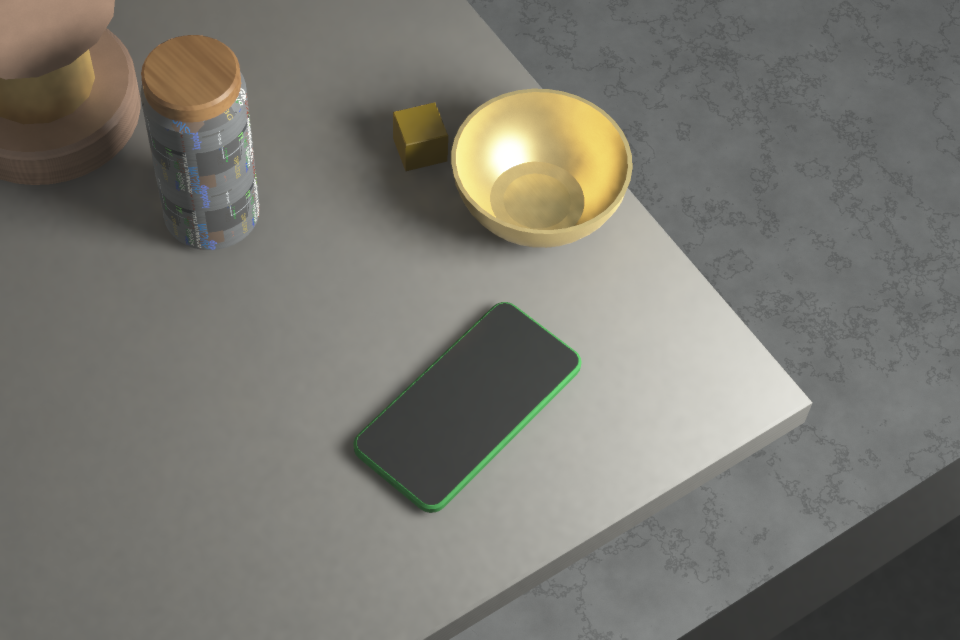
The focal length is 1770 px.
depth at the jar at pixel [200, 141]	1.066 m
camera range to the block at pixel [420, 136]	1.190 m
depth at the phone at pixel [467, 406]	1.106 m
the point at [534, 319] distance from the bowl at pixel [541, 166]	0.121 m
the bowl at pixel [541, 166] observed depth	1.212 m
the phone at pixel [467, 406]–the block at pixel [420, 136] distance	0.199 m
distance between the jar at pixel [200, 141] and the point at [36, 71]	0.127 m
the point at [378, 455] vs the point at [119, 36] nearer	The point at [378, 455]
